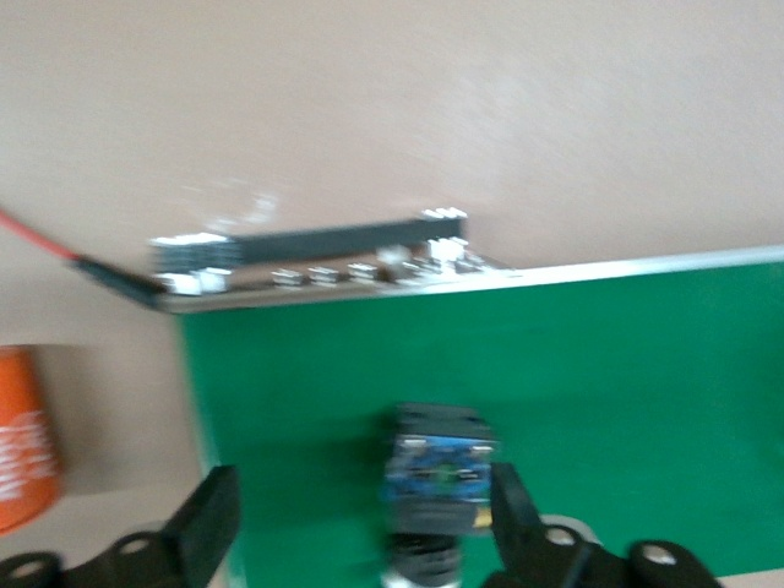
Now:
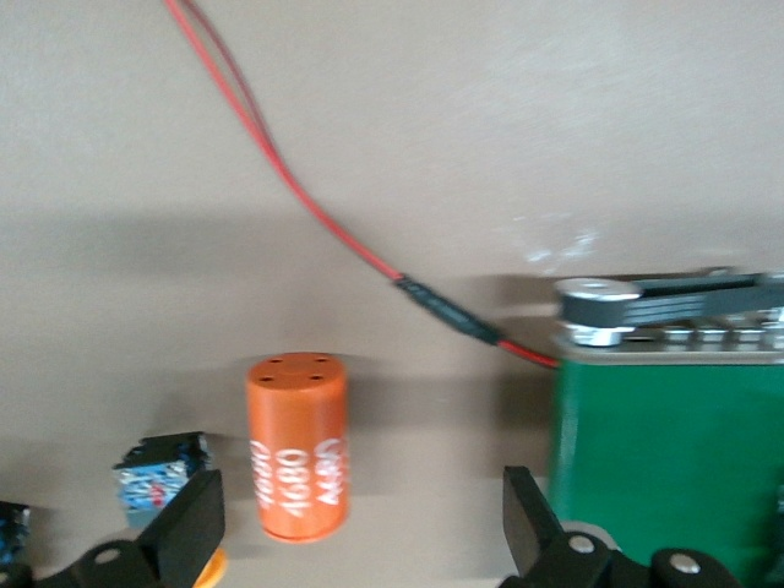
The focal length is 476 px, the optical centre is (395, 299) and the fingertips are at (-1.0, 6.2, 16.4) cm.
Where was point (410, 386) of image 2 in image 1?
[121, 374]
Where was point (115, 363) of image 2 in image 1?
out of view
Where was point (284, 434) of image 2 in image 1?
out of view
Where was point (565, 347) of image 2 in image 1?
[163, 298]
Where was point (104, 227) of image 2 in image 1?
out of view
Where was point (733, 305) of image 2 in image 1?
[339, 244]
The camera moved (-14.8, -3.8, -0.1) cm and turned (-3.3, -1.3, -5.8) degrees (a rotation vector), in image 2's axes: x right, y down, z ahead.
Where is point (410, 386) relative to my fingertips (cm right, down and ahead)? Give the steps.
Same point in image 1: (121, 374)
Lens distortion: small
Without the rotation = (121, 374) rotated by (3.3, 1.3, 5.8) degrees = (132, 318)
Parallax in x = 132 - 410 = -278 px
Pixels from centre = 132 - 395 = -263 px
Depth = (focal length * move right - pixels from centre * move ahead) / parallax = (476 * (-14.8) - (-263) * (-0.1)) / (-278) = (-7044.8 - 26.3) / (-278) = -7071.1 / (-278) = 25.4 cm
Right of the camera = (x - centre x) * depth / focal length = (410 - 395) * 25.4 / 476 = 0.8 cm
Down from the camera = (y - centre y) * depth / focal length = (386 - 299) * 25.4 / 476 = 4.6 cm
Offset = (right, down, depth) - fingertips = (0.8, 4.6, 25.4) - (-1.0, 6.2, 16.4) = (1.8, -1.6, 9.0) cm
Would closing now pinch that exact spot? no
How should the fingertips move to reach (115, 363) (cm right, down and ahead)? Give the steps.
Same point in image 1: out of view, so can't triangulate
Depth by eye ~ 24.1 cm
Right of the camera = (x - centre x) * depth / focal length = (115 - 395) * 24.1 / 476 = -14.2 cm
Down from the camera = (y - centre y) * depth / focal length = (363 - 299) * 24.1 / 476 = 3.2 cm
Offset = (right, down, depth) - fingertips = (-14.2, 3.2, 24.1) - (-1.0, 6.2, 16.4) = (-13.2, -3.0, 7.7) cm
Would closing now pinch that exact spot? no
